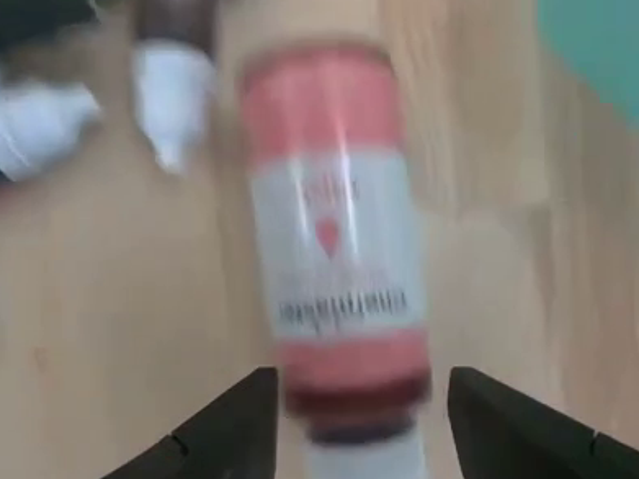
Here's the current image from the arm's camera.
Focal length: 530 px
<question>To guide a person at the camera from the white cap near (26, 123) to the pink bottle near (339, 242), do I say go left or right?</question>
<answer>Right.</answer>
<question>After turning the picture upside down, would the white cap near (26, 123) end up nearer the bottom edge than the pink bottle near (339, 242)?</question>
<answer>Yes.</answer>
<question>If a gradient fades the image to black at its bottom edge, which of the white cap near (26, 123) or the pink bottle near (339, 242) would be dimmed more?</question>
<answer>The pink bottle.</answer>
